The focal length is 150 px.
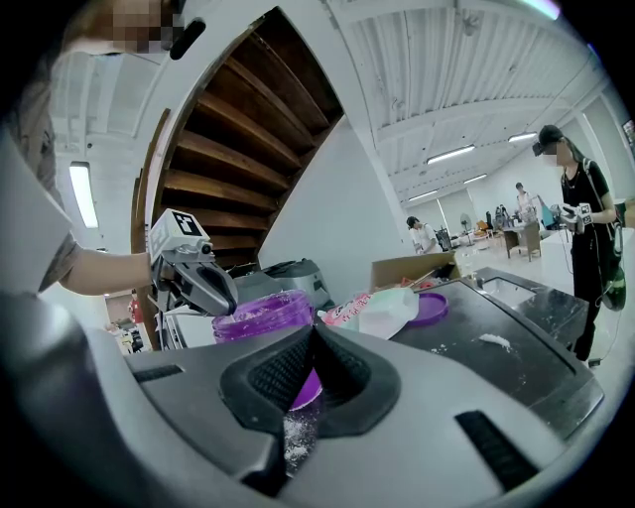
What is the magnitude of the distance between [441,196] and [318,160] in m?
4.398

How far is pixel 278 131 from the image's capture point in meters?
1.104

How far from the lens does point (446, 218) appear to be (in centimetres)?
372.9

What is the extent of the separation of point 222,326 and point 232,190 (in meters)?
1.359

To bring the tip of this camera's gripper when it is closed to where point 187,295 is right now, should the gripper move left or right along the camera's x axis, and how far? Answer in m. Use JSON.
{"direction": "left", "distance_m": 0.179}

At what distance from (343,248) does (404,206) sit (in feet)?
12.891

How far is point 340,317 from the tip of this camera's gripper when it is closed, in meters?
0.313

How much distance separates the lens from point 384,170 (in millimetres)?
1915

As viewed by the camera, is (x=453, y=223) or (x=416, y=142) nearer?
(x=416, y=142)

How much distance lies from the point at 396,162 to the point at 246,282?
3.605 metres

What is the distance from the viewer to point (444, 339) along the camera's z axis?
0.206 meters

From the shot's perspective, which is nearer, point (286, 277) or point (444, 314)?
point (444, 314)

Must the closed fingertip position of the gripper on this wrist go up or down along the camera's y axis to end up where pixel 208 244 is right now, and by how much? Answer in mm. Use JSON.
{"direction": "up", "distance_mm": 66}

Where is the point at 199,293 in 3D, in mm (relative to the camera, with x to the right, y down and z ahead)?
(-160, 56, 166)

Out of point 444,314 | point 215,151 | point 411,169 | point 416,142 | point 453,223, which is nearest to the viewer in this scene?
point 444,314

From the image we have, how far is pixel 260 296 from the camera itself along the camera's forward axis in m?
0.596

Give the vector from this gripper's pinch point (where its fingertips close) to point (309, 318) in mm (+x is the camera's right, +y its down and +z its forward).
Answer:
(-9, 50, 111)

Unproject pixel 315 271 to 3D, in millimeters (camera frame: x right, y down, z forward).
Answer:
(-38, 175, 1318)

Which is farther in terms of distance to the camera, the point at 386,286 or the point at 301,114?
the point at 301,114

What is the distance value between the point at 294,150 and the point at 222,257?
1.467 m

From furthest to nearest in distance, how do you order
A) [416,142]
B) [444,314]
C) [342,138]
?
[416,142], [342,138], [444,314]

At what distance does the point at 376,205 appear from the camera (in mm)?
1359

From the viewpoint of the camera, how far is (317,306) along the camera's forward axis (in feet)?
3.878

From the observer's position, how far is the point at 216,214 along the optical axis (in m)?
1.211

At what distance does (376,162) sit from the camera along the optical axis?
1.605 metres

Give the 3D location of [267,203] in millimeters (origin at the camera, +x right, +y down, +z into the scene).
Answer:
(-575, -531, 1568)

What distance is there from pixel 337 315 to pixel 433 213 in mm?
5059
